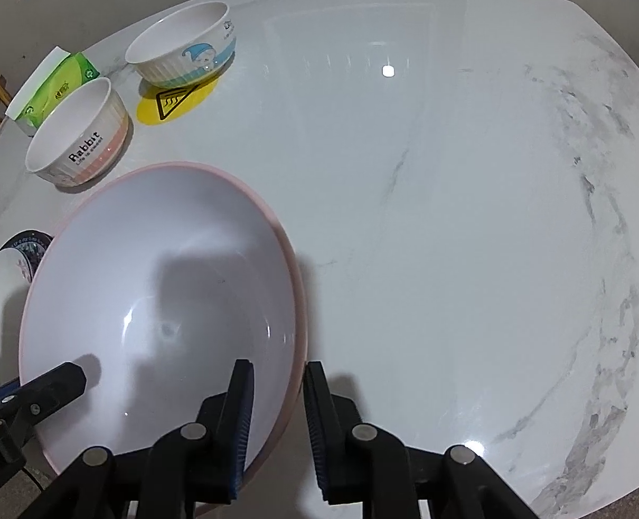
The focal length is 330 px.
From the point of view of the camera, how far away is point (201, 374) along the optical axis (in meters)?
0.160

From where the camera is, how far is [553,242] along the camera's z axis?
17.6cm

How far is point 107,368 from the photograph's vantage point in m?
0.149

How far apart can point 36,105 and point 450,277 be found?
52.5 centimetres

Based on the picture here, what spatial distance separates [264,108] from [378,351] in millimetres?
208

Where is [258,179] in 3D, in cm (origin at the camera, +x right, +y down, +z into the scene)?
(-4.2, -5.6, 22.1)

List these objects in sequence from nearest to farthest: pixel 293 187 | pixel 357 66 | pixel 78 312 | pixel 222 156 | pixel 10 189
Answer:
pixel 78 312 → pixel 293 187 → pixel 222 156 → pixel 357 66 → pixel 10 189

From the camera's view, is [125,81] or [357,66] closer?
[357,66]

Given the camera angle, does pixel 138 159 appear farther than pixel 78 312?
Yes

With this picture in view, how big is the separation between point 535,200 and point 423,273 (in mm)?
106

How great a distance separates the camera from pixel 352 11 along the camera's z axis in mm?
303

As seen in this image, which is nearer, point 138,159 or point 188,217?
point 188,217

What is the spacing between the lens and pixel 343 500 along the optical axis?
62mm

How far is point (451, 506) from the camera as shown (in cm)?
5.2

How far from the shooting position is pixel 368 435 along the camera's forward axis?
0.237 feet

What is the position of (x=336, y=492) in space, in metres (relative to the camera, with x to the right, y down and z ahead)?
(0.006, 0.054, 0.062)

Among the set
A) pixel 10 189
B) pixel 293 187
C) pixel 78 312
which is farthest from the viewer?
pixel 10 189

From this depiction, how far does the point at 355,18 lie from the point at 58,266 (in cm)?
37.2

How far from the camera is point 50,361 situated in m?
0.120

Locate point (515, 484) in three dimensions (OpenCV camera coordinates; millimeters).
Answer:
(119, 123, 127)

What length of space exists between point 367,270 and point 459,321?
0.061 meters

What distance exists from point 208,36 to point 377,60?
152 mm

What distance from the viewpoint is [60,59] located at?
29.3 centimetres
